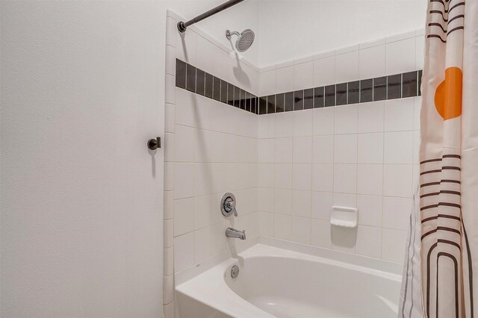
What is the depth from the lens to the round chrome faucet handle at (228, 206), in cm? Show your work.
Opposite edges: (227, 192), (229, 217)
Real size across the line of sight ≈ 15.7 cm
Size in the image = √((229 - 227)² + (217 - 192)²) = 25 px
Focal length ≈ 230 px
Distance = focal length × real size / size in the image = 230 × 15.7 / 25 = 144.4 cm
